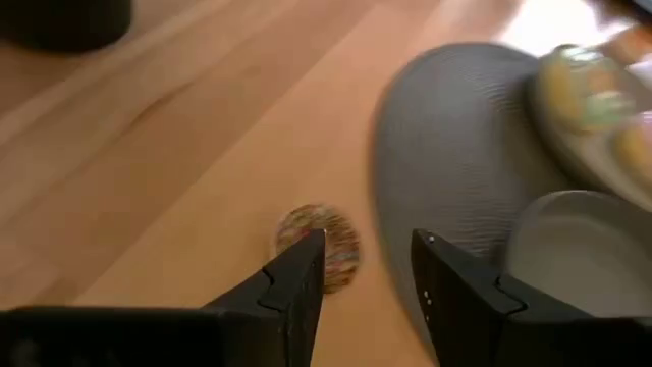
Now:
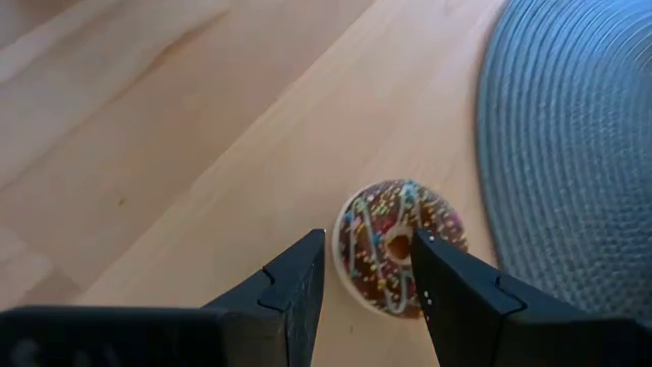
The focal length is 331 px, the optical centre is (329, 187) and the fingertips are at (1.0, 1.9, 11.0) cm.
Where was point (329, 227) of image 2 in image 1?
[267, 237]
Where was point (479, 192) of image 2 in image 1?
[372, 204]
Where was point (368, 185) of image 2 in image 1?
[294, 206]
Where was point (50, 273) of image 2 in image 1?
[57, 280]
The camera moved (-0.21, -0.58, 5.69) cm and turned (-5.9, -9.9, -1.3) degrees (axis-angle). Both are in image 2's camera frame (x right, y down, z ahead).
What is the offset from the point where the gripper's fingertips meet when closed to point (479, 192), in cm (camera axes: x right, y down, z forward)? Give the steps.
Match in image 1: (372, 204)
Lens distortion: small
With the camera's turn undone = (372, 204) rotated by (5.9, 9.9, 1.3) degrees = (432, 171)
Shift in x = 432 - 479 = -47 px
Pixels from centre = 432 - 329 = 103 px
Depth = (focal length * move right - pixels from centre * move ahead) / shift = (331 * (-0.21) - 103 * 5.69) / (-47) = (-69.51 - 586.07) / (-47) = -655.58 / (-47) = 13.9 cm
Right of the camera = (x - centre x) * depth / focal length = (479 - 329) * 13.9 / 331 = 6.3 cm
Down from the camera = (y - centre y) * depth / focal length = (192 - 187) * 13.9 / 331 = 0.2 cm
Offset = (right, down, depth) - fingertips = (6.3, 0.2, 13.9) - (1.0, 1.9, 11.0) = (5.3, -1.7, 2.9) cm
Between the fingers? no
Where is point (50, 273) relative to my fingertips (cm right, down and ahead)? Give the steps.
Match in image 1: (57, 280)
Lens distortion: small
With the camera's turn undone = (57, 280) rotated by (5.9, 9.9, 1.3) degrees = (145, 231)
Shift in x = 145 - 50 = 95 px
Pixels from centre = 145 - 329 = -184 px
Depth = (focal length * move right - pixels from centre * move ahead) / shift = (331 * (-0.21) - (-184) * 5.69) / 95 = (-69.51 - (-1046.96)) / 95 = 977.45 / 95 = 10.3 cm
Right of the camera = (x - centre x) * depth / focal length = (50 - 329) * 10.3 / 331 = -8.7 cm
Down from the camera = (y - centre y) * depth / focal length = (273 - 187) * 10.3 / 331 = 2.7 cm
Offset = (right, down, depth) - fingertips = (-8.7, 2.7, 10.3) - (1.0, 1.9, 11.0) = (-9.7, 0.8, -0.7) cm
Between the fingers? no
